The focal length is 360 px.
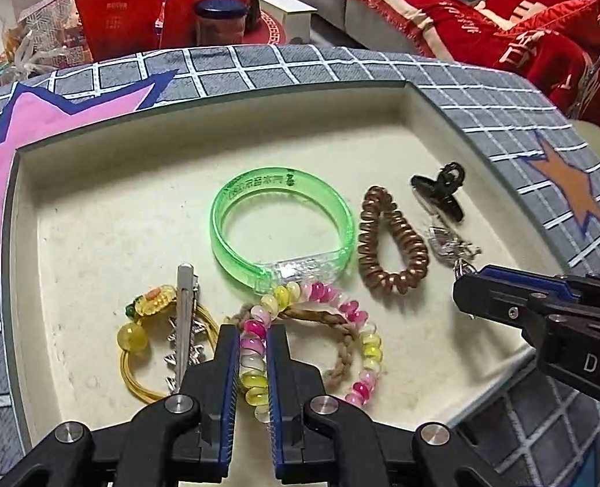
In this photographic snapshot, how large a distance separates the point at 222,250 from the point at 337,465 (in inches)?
4.66

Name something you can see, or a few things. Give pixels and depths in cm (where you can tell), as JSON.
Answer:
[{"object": "braided cord", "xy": [343, 346]}, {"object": "cream tray", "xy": [111, 207], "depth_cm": 18.1}, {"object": "yellow beaded hair tie", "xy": [141, 342]}, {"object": "pink-and-yellow coil bracelet", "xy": [343, 305]}, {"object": "silver clip", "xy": [185, 317], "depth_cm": 14.4}]

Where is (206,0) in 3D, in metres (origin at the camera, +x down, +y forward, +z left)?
(-0.447, 0.528, 0.157)

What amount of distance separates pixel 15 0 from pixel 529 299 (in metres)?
0.860

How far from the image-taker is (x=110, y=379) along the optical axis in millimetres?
132

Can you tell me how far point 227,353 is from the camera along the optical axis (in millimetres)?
101

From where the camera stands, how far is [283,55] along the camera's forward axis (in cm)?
31.3

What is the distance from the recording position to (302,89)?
0.227m

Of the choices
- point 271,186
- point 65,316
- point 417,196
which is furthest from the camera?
point 417,196

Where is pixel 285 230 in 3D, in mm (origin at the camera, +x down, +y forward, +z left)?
(-7, 193, 8)

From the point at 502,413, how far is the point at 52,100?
388 mm

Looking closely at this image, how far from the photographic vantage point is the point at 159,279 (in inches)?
6.43

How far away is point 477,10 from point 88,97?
59.50 inches

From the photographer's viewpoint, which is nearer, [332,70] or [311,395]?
[311,395]

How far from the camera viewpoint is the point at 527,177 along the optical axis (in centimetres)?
29.1

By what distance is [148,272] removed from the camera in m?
0.164

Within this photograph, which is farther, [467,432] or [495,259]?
[495,259]

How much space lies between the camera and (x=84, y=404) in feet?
0.401
